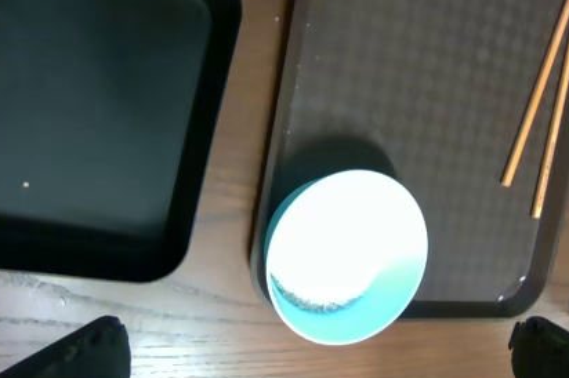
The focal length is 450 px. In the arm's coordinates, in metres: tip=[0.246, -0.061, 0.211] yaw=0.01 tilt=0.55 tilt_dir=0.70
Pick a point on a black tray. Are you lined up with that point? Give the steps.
Black tray: at (26, 98)
Spot straight below the gripper: (177, 199)
Gap right in the image ≈ -0.079 m
Gap up in the image ≈ 0.062 m
Image right, in the arm's axes = (cos(yaw), sin(yaw)) = (cos(0.01), sin(0.01)) = (1.000, 0.010)
Image up, in the arm's axes = (-sin(yaw), cos(yaw)) = (-0.010, 1.000)
Move = gap right × image right + gap up × image up = -0.079 × (1.000, 0.010) + 0.062 × (-0.010, 1.000) = (-0.080, 0.061) m
New position = tip + move = (0.246, -0.061) + (-0.080, 0.061) = (0.166, 0.000) m
Distance to move = √((-0.080)² + 0.061²) = 0.101 m
Lined up (within 0.02 m)? 0.101 ≥ 0.02, so no
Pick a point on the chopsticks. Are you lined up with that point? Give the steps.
Chopsticks: at (547, 72)
Spot straight below the gripper: (177, 199)
Gap right in the image ≈ 0.326 m
Gap up in the image ≈ 0.098 m
Image right, in the arm's axes = (cos(yaw), sin(yaw)) = (cos(0.01), sin(0.01)) = (1.000, 0.010)
Image up, in the arm's axes = (-sin(yaw), cos(yaw)) = (-0.010, 1.000)
Move = gap right × image right + gap up × image up = 0.326 × (1.000, 0.010) + 0.098 × (-0.010, 1.000) = (0.325, 0.101) m
New position = tip + move = (0.246, -0.061) + (0.325, 0.101) = (0.571, 0.040) m
Distance to move = √(0.325² + 0.101²) = 0.340 m
Lined up (within 0.02 m)? 0.340 ≥ 0.02, so no
